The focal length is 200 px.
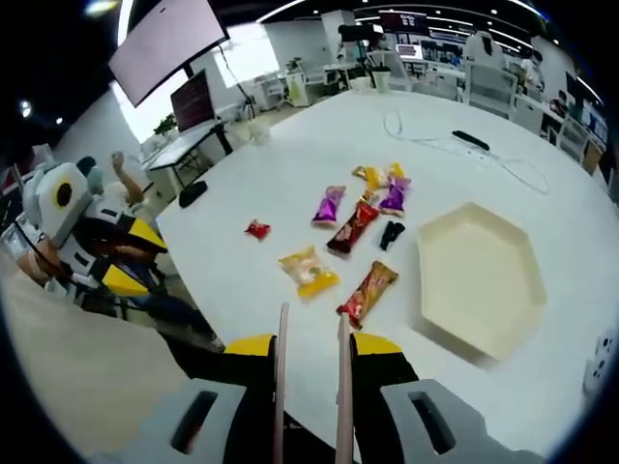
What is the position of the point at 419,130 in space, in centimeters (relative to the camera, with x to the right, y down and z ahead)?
(29.7, -30.5, 45.8)

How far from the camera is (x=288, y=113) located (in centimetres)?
328.5

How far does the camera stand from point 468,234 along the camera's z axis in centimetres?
23.7

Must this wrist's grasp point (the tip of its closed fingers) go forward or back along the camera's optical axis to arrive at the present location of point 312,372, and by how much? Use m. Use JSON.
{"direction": "forward", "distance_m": 0.064}

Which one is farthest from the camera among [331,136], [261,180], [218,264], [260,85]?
[260,85]

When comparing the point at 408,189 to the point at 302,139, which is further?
the point at 302,139

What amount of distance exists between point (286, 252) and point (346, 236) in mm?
92

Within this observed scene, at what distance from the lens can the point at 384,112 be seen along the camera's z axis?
1.908 ft

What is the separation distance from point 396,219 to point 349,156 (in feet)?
0.712

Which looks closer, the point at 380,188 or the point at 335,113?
the point at 380,188

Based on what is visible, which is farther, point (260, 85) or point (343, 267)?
point (260, 85)

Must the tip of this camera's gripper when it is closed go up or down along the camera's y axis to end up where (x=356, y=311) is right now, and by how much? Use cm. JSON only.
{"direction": "down", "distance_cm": 2.4}

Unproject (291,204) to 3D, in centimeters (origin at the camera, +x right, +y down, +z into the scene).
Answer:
(-3.9, -6.5, 37.1)

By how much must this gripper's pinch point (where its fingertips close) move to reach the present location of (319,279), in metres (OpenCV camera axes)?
(-0.003, -0.006, 0.120)

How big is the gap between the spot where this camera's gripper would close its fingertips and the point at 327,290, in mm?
124

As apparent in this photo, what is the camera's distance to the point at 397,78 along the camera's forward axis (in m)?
1.500

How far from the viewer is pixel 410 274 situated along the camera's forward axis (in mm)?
235

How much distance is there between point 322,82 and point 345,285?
12.199ft

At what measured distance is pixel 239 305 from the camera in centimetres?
26.5

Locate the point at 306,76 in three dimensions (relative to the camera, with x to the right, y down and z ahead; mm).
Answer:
(-123, -2890, 2781)

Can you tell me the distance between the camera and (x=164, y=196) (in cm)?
237.5

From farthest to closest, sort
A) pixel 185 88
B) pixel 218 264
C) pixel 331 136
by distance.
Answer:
pixel 185 88 → pixel 331 136 → pixel 218 264

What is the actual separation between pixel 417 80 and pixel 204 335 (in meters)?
2.693

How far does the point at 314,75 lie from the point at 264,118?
1345mm

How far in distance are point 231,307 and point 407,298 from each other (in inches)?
9.27

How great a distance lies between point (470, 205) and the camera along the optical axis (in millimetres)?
235

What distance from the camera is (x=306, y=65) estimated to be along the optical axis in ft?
8.611
